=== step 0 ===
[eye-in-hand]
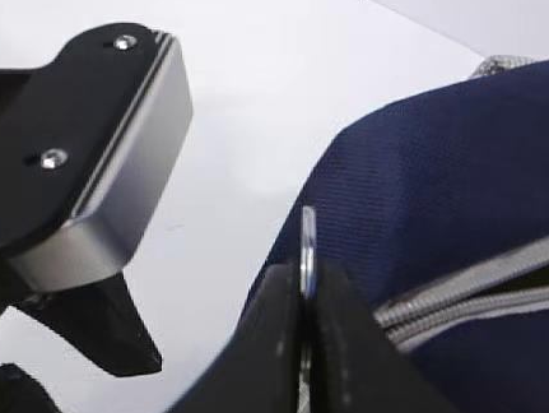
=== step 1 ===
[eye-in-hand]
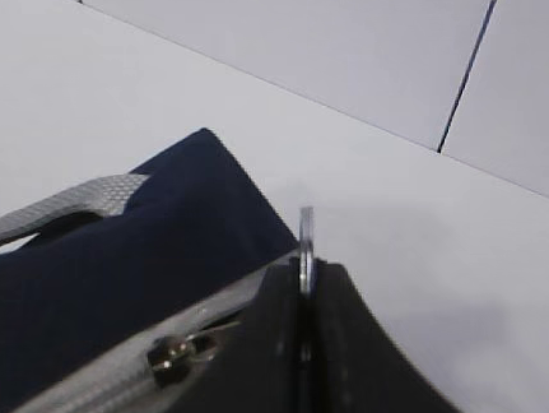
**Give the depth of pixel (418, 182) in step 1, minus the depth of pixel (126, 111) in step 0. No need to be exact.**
355 mm

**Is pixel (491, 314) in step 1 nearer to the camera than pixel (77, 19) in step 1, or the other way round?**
pixel (491, 314) in step 1

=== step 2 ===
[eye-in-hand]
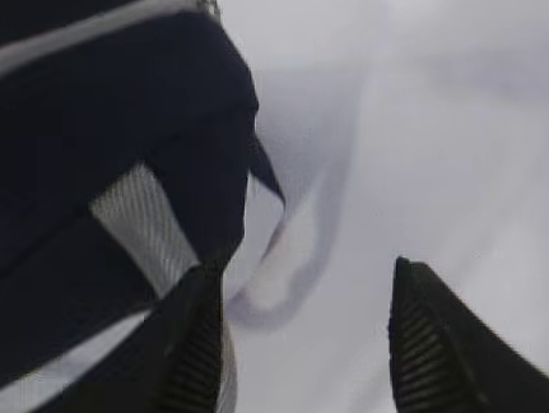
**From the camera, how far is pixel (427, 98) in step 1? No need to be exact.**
507 mm

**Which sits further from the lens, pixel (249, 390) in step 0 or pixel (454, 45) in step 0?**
pixel (454, 45) in step 0

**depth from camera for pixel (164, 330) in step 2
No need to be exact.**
92 mm

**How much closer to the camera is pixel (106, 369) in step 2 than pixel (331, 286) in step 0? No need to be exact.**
21 mm

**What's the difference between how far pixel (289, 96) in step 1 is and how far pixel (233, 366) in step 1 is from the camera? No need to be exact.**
496 mm

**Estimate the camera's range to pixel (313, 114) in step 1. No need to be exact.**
564 mm

